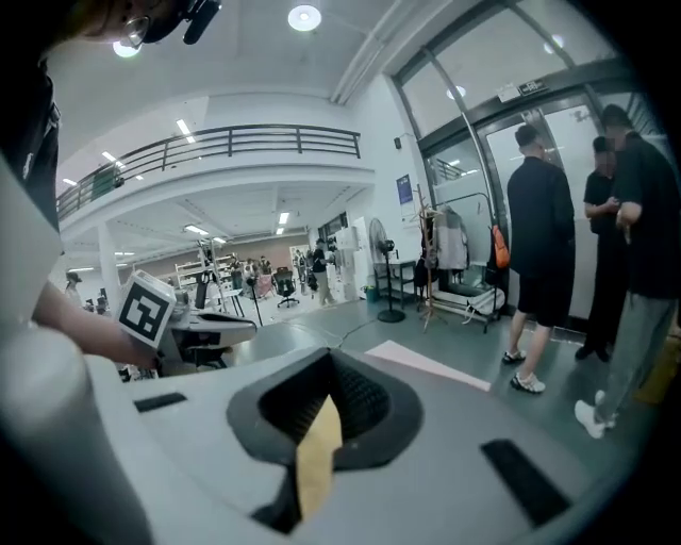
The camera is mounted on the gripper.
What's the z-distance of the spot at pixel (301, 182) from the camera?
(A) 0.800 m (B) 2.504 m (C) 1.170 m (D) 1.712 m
(B) 2.504 m
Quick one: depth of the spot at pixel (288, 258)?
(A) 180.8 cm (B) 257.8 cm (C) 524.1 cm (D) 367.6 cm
(C) 524.1 cm
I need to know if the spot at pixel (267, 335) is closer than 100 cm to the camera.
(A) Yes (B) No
(B) No
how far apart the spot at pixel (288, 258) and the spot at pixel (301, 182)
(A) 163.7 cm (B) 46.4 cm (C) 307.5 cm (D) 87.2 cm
(C) 307.5 cm
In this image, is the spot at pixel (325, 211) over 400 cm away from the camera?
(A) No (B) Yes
(B) Yes
